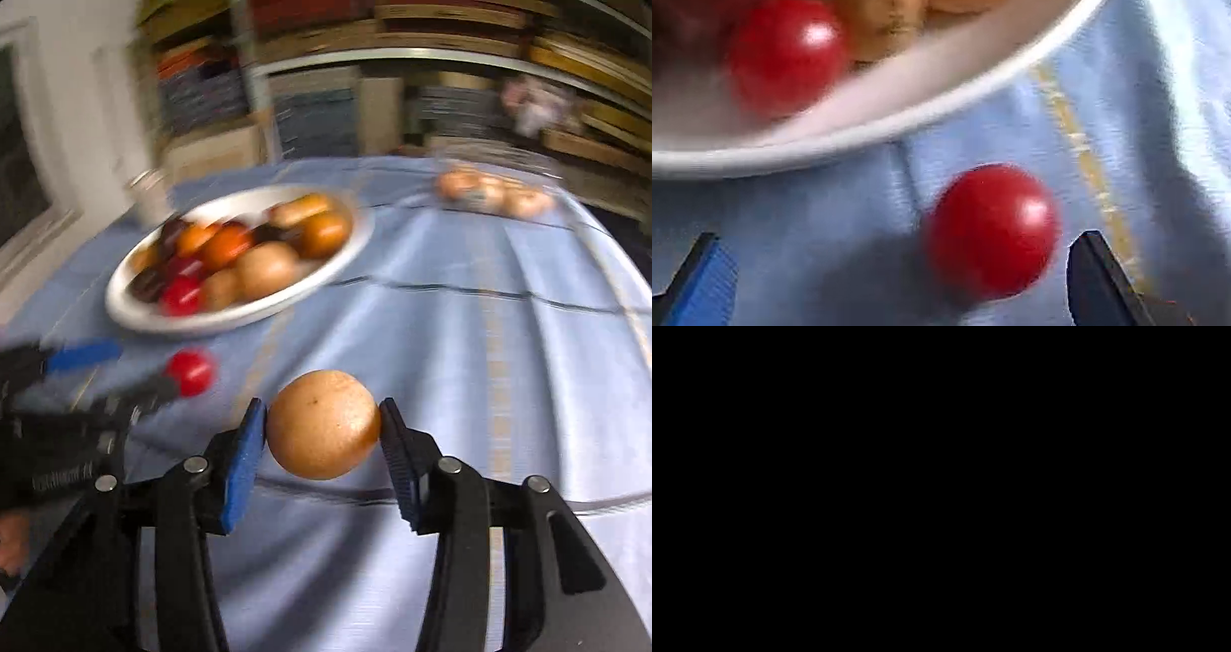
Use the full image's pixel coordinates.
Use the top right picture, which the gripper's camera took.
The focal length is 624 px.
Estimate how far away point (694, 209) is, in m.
0.162
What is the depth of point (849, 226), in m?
0.159
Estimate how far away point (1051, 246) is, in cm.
13.4
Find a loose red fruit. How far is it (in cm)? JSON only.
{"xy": [993, 230], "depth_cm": 13.0}
